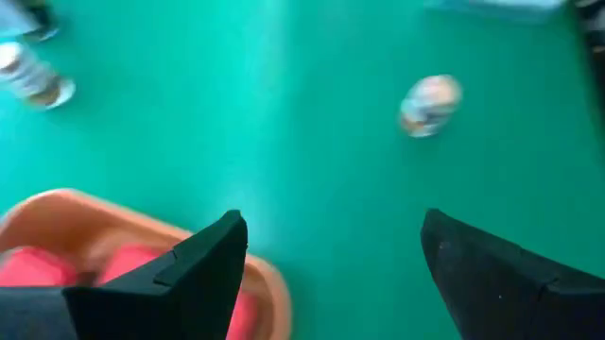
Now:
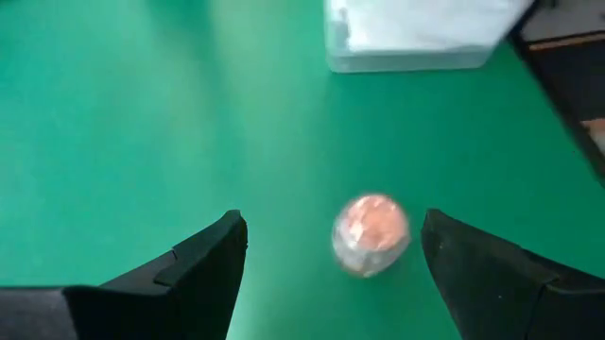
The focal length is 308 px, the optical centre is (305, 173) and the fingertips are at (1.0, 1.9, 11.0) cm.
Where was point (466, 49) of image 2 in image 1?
[530, 8]
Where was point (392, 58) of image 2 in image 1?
[473, 5]
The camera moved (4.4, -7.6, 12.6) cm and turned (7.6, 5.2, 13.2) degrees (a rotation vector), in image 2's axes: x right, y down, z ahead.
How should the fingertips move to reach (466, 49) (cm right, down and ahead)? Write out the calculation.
Match in image 1: (530, 8)
Lens distortion: small, but the point shifts too little to triangulate reliably
Depth ~ 26.6 cm
Right of the camera ~ 14.1 cm
Down from the camera ~ -10.8 cm
Offset = (right, down, depth) - fingertips = (14.1, -10.8, 26.6) - (1.0, 1.9, 11.0) = (13.1, -12.7, 15.6) cm
Between the fingers? no
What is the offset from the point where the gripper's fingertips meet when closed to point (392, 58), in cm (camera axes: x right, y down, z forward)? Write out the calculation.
Match in image 1: (473, 5)
Lens distortion: small, but the point shifts too little to triangulate reliably
Depth ~ 28.3 cm
Right of the camera ~ 8.1 cm
Down from the camera ~ -10.7 cm
Offset = (right, down, depth) - fingertips = (8.1, -10.7, 28.3) - (1.0, 1.9, 11.0) = (7.1, -12.6, 17.3) cm
Between the fingers? no
